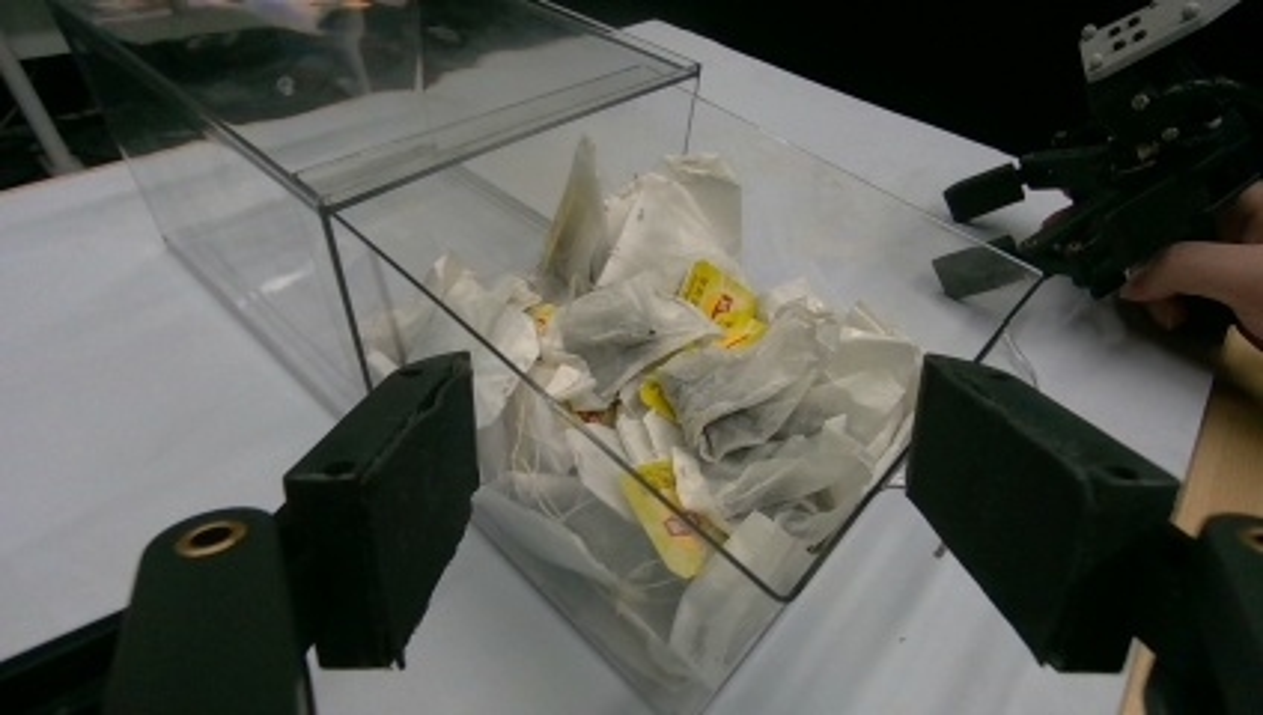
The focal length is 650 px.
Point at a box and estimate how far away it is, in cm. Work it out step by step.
Position in the image: (707, 284)
Edge pixels: (331, 411), (638, 42)
Apparent size = sqrt((638 - 331)**2 + (411 - 42)**2) = 480 px
Real size ~ 18.7 cm
Depth = focal length * real size / apparent size = 650 * 18.7 / 480 = 25.3 cm
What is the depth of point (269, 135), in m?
0.326
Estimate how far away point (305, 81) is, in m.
0.321
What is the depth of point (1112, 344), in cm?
33.1
